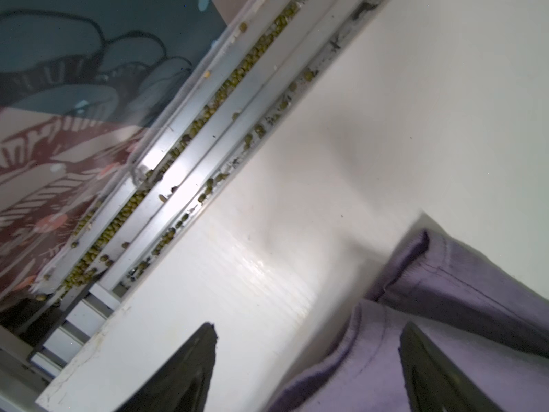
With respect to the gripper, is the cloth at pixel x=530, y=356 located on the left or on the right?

Right for the cloth at pixel x=530, y=356.

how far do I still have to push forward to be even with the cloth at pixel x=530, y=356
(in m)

Close to 0.023 metres.

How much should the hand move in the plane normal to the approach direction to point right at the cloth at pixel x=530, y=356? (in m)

Shift 0.138 metres to the right and 0.055 metres down.

